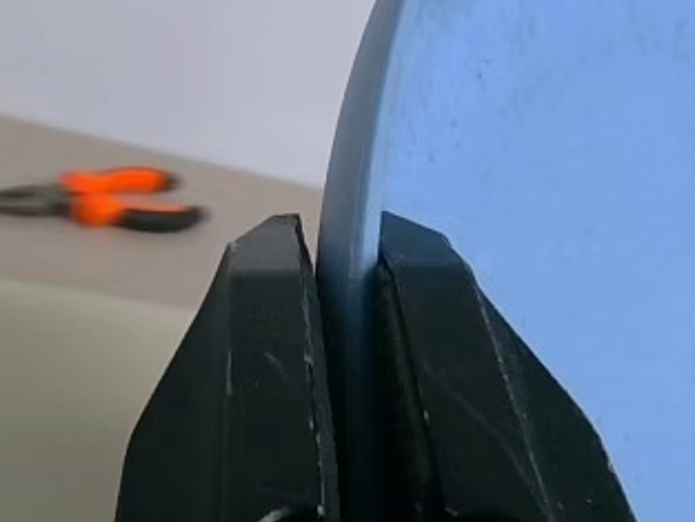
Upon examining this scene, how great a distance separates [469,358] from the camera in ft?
0.240

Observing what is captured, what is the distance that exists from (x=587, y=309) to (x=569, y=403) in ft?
0.243

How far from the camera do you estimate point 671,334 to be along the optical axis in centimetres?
15.8

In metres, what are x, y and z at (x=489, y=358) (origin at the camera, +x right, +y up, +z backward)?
(0.011, -0.008, -0.074)

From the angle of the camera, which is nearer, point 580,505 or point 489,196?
point 580,505

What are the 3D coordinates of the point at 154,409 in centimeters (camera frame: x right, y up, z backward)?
(-1.5, -1.2, -6.9)

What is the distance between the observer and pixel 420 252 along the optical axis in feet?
0.273

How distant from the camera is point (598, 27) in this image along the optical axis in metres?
0.152

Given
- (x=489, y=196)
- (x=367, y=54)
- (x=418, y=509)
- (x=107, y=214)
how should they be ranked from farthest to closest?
(x=107, y=214)
(x=489, y=196)
(x=367, y=54)
(x=418, y=509)

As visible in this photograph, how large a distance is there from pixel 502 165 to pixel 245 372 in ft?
0.250

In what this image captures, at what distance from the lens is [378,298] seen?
8.1 cm

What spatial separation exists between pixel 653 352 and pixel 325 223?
3.43 inches

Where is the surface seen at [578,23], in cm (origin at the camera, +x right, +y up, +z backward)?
(3.9, 4.0, -14.9)

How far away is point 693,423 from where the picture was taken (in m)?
0.160

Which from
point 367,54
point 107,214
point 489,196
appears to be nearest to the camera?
point 367,54

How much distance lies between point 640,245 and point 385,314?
89mm

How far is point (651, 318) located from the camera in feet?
0.508

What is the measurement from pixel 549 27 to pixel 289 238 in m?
0.079

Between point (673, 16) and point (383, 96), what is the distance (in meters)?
0.105

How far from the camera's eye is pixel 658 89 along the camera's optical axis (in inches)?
6.41

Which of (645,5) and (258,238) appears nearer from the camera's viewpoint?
(258,238)

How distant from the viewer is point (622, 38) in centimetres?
15.7
